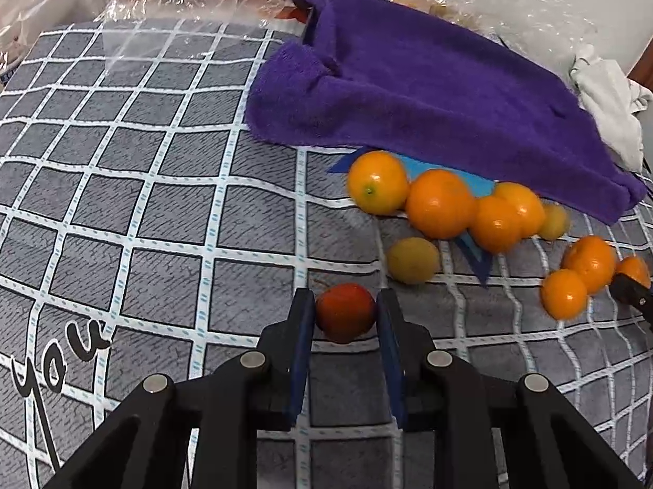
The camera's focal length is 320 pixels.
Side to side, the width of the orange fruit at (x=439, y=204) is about 3.9 centimeters.
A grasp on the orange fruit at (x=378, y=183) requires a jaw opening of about 3.2 centimeters.
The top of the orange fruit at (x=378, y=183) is 2.6 centimeters above the table.
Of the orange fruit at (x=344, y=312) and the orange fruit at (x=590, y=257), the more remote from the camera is the orange fruit at (x=590, y=257).
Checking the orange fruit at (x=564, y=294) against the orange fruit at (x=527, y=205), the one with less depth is the orange fruit at (x=564, y=294).
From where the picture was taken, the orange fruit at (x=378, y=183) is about 15.7 centimeters away.
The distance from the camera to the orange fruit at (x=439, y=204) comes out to 16.3 centimeters.
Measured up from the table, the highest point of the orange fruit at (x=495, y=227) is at 2.2 centimeters.
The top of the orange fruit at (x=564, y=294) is 2.3 centimeters above the table.
